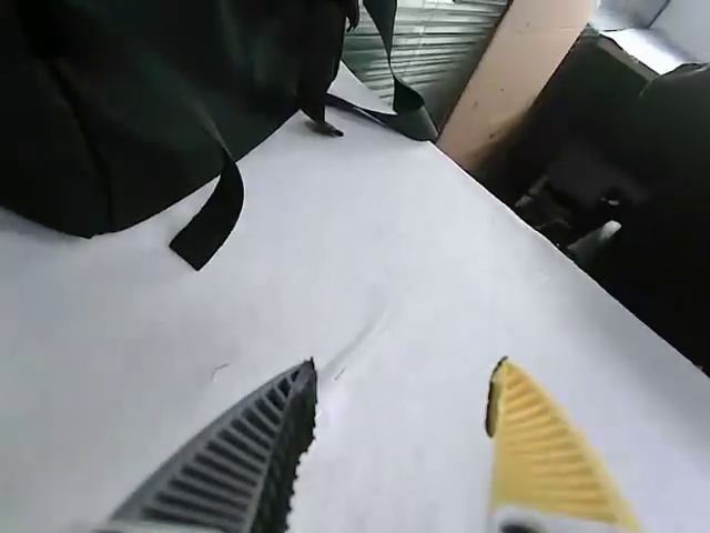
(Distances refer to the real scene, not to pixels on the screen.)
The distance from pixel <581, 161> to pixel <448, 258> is 50 inches.
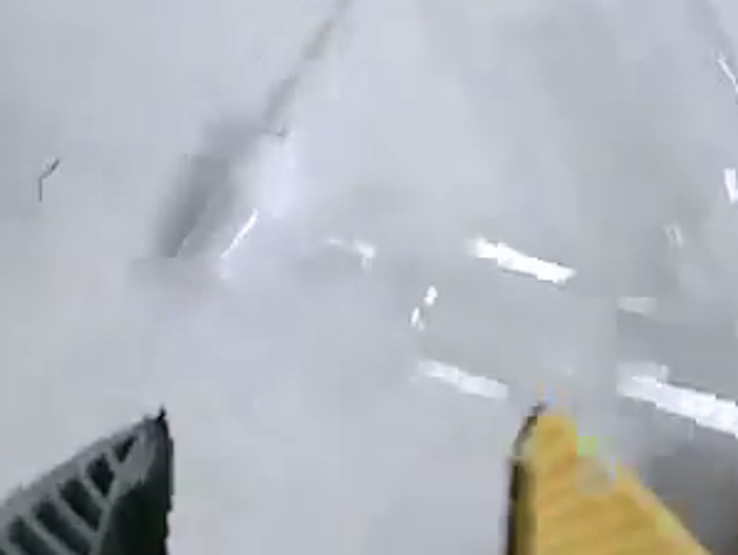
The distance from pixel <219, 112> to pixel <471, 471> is 5 inches.
